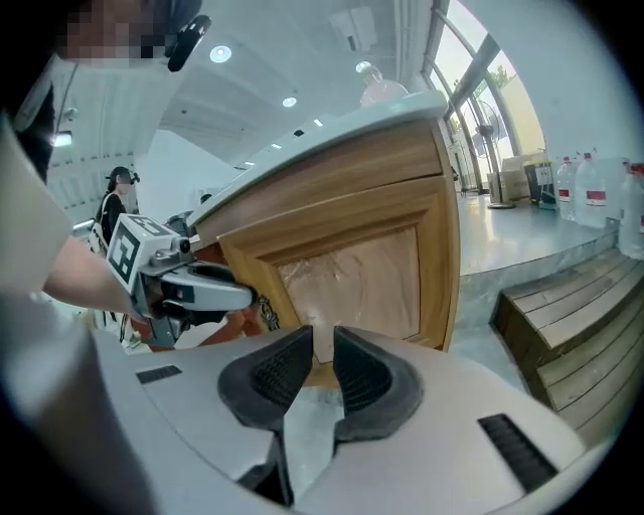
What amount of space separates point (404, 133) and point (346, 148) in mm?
78

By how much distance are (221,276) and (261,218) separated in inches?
5.20

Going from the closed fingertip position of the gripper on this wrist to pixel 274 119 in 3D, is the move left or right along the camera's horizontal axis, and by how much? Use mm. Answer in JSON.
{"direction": "left", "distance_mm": 2220}

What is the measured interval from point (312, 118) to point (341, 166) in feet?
26.534

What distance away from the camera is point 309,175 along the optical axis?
21.4cm

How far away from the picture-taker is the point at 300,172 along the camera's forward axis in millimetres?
217

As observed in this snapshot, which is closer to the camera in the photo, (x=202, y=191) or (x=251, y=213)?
(x=251, y=213)

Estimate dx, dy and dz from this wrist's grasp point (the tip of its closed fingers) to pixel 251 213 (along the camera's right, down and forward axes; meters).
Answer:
(-0.133, -0.127, 0.170)

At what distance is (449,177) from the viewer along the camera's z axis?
0.147m

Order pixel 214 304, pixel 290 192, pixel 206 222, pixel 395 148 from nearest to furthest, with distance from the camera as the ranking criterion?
1. pixel 214 304
2. pixel 395 148
3. pixel 290 192
4. pixel 206 222

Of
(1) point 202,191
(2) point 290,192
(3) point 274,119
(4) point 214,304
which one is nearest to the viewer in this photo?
(4) point 214,304

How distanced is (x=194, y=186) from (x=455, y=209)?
14.847 ft

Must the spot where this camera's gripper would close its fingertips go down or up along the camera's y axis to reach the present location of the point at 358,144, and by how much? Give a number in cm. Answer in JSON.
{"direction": "up", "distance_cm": 19.6}

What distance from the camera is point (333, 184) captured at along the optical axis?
20.6cm

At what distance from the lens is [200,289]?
12.7cm

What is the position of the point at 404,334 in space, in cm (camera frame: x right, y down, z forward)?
(15.1, 15.4, 24.2)

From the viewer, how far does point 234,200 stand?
0.281m

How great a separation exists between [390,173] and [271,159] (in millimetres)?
176

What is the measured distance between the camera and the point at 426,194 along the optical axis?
165mm

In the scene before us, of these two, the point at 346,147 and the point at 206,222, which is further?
the point at 206,222

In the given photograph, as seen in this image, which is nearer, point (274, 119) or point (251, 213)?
point (251, 213)

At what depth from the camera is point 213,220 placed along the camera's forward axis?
1.078 ft

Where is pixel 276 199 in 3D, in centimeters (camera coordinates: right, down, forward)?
(-8.0, -8.9, 24.8)

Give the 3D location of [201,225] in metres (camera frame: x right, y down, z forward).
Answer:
(-0.338, -0.072, 0.357)

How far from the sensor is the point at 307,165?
0.686 ft

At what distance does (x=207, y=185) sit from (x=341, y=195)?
4558mm

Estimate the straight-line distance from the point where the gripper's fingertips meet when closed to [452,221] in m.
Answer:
0.208
